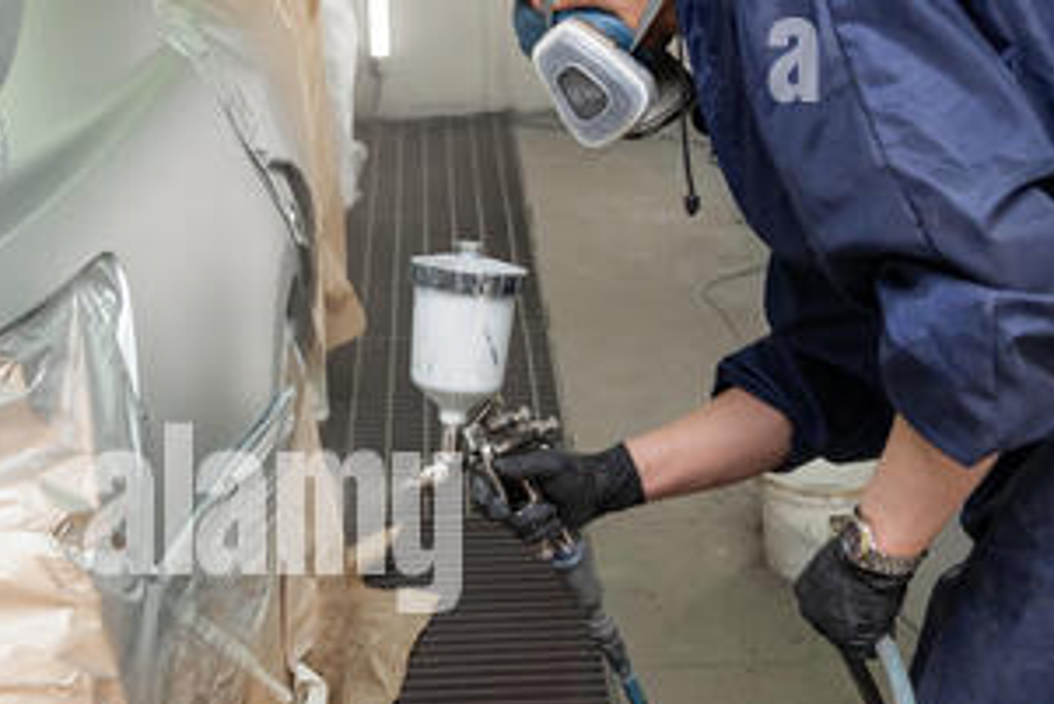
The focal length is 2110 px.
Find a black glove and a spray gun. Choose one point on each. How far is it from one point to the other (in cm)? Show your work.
Black glove: at (562, 492), depth ≈ 200.5 cm
Spray gun: at (481, 411), depth ≈ 204.4 cm
Difference in the image plane ≈ 10.8 cm
Depth difference = 204.4 − 200.5 = 3.9 cm
Straight-line distance = √(difference in the image plane² + depth difference²) = √(10.8² + 3.9²) = 11.5 cm
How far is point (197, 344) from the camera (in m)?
1.854
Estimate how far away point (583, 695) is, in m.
2.418
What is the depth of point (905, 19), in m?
1.576
